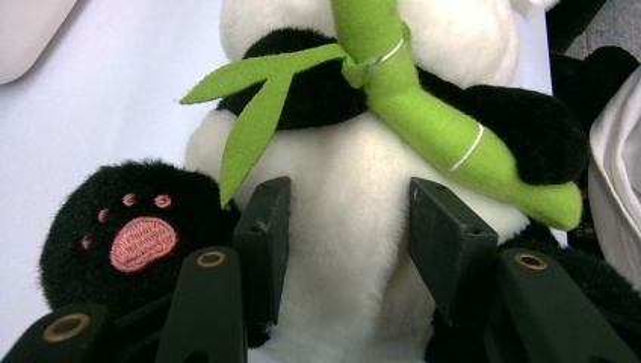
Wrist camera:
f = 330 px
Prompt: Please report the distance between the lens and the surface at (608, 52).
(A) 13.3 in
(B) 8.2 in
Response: A

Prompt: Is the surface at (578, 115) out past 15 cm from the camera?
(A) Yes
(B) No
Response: A

